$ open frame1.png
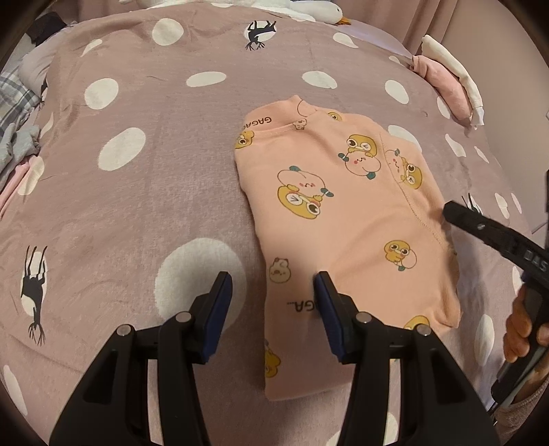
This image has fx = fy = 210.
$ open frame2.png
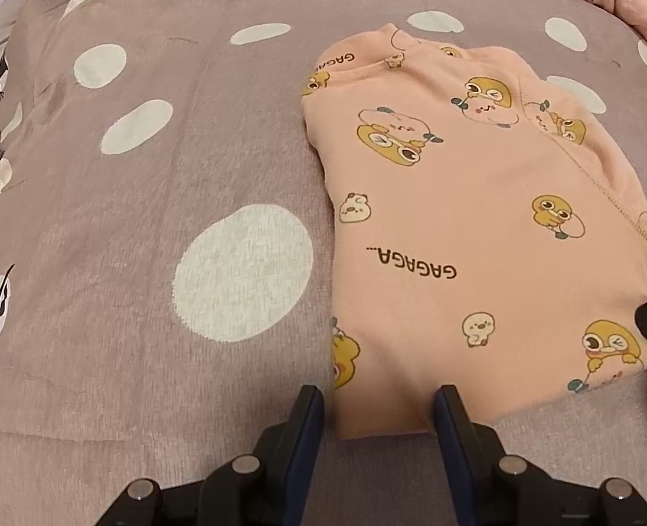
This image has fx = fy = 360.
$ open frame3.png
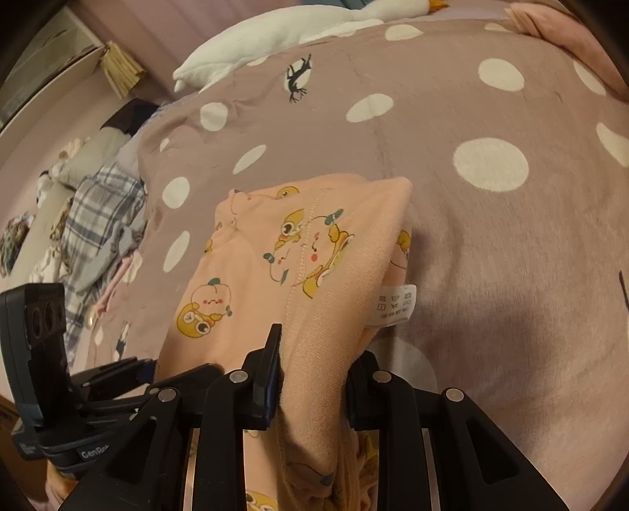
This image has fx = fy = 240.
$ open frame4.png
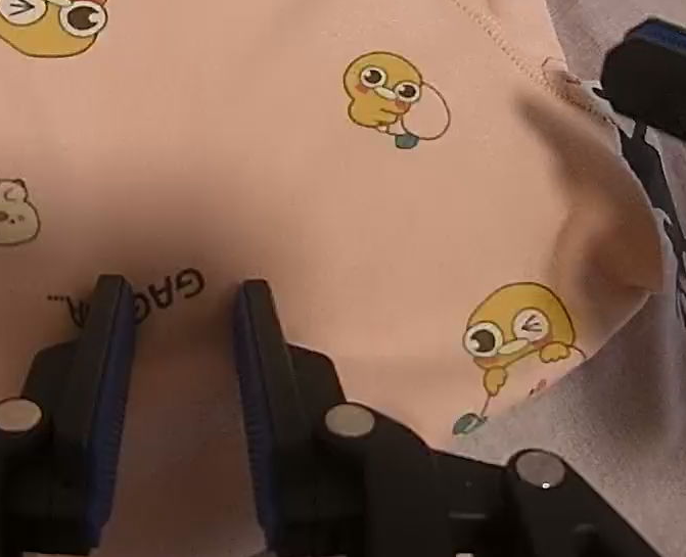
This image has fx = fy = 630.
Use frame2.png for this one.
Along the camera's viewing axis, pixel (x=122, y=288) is 14.9 centimetres out.
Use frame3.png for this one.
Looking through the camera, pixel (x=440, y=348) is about 10.5 centimetres away.
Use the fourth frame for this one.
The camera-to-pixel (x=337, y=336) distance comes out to 12.1 centimetres.
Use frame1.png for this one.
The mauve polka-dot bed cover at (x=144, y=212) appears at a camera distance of 14.2 centimetres.
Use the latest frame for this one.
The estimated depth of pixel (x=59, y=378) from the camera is 8.4 centimetres.
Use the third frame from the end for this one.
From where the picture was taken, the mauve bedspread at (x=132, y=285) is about 15.0 centimetres away.
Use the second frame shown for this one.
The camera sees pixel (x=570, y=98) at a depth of 18.5 centimetres.
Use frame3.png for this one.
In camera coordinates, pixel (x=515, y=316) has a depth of 9.0 centimetres.
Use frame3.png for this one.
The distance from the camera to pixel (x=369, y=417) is 6.3 centimetres.
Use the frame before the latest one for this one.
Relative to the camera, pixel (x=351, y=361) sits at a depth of 8.2 centimetres.
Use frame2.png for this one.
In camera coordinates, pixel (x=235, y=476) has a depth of 6.7 centimetres.
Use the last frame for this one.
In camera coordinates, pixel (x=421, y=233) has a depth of 13.4 centimetres.
